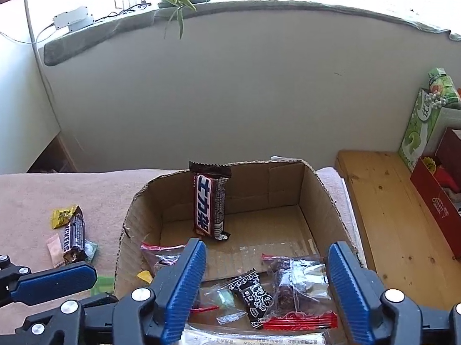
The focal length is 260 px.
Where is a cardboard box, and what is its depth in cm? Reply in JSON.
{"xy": [280, 210], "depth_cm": 27.7}
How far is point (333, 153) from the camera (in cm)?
79.0
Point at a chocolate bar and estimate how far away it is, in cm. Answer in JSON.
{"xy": [211, 178], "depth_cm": 22.1}
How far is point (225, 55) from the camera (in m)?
0.57
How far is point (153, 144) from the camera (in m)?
0.74
